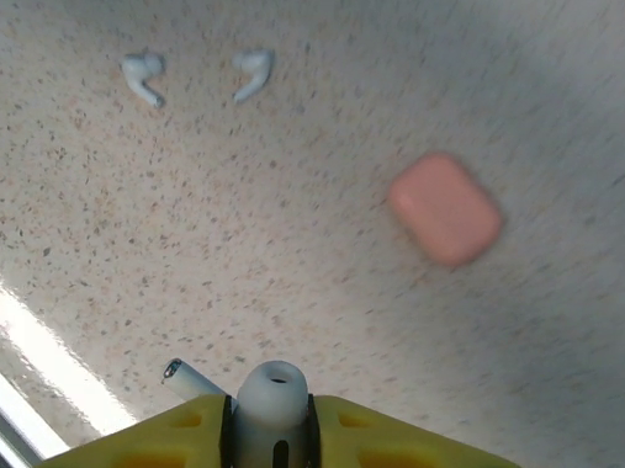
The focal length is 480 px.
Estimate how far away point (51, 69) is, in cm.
28.7
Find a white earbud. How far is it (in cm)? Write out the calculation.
Position in the image: (139, 67)
Opposite edges: (142, 54), (142, 97)
Span in pixels = 97 - 54 = 43 px
True span: about 2.5 cm
Depth = focal length * true span / span in pixels = 480 * 2.5 / 43 = 27.9 cm
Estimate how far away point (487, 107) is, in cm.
28.1
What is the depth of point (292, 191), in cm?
27.5
